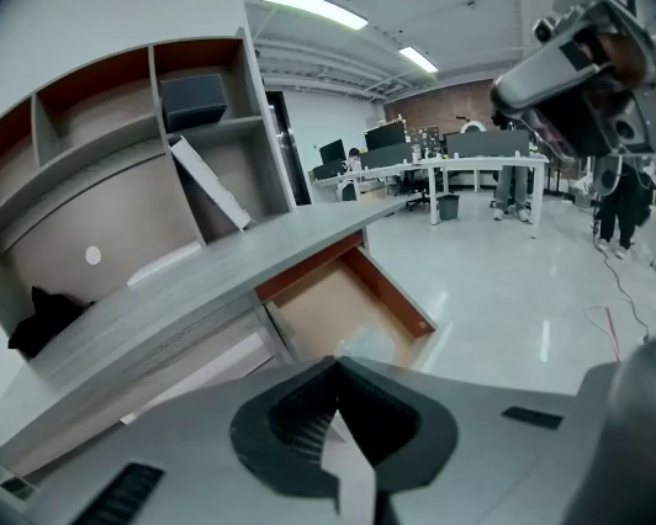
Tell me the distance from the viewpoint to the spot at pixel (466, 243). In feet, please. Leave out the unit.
5.3
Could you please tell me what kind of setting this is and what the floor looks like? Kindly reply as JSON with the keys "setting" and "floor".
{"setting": "indoor office or lab-like workspace", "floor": "smooth, shiny and pale"}
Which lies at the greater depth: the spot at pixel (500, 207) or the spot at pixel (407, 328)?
spot at pixel (500, 207)
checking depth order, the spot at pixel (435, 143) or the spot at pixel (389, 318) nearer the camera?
spot at pixel (389, 318)
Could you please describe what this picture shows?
This is a wide-angle view of an indoor workspace, with a grey shelving unit and an open drawer on the left, desks with monitors and a few people in the background, and robotic equipment close to the camera.
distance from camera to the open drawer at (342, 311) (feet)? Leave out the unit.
1.0
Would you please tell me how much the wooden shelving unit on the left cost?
I'm sorry, but the photo doesn't show what the shelving unit cost.
